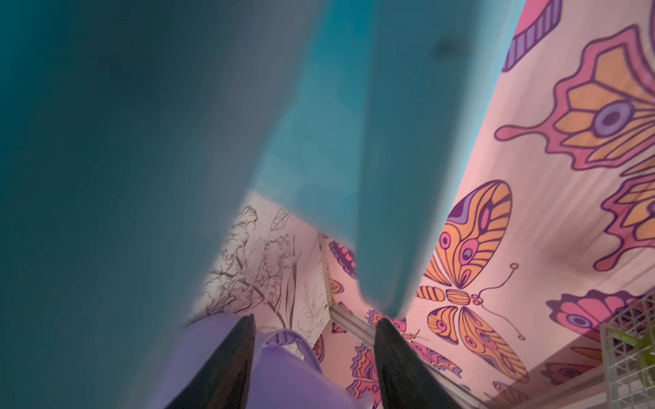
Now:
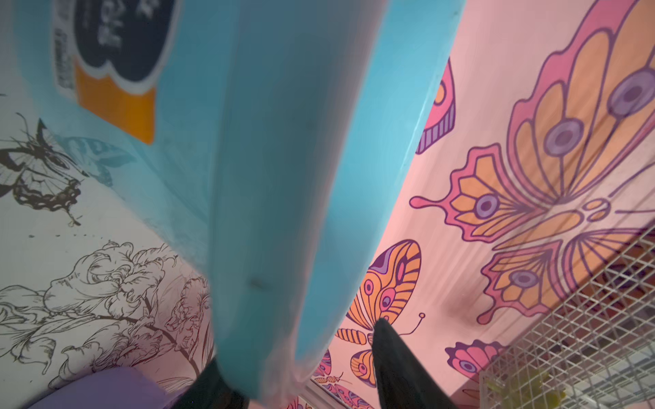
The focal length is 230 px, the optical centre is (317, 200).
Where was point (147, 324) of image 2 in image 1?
[241, 280]
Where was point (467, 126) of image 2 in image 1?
[582, 16]
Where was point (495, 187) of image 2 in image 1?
[627, 90]
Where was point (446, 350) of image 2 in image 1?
[548, 303]
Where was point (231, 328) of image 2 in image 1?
moved
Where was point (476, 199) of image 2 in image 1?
[595, 113]
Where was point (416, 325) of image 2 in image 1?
[506, 277]
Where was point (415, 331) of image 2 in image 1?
[504, 284]
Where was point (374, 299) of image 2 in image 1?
[452, 252]
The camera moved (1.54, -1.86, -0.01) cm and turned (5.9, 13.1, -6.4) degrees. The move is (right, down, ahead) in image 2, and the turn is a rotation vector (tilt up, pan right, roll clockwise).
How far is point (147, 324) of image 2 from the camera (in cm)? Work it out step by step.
In image 1: (241, 280)
Lens distortion: small, but non-square pixels can throw off triangulation
Depth ≈ 23.9 cm
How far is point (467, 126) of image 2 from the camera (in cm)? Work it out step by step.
In image 1: (582, 16)
Lens distortion: small, but non-square pixels can throw off triangulation
Depth ≈ 18.5 cm
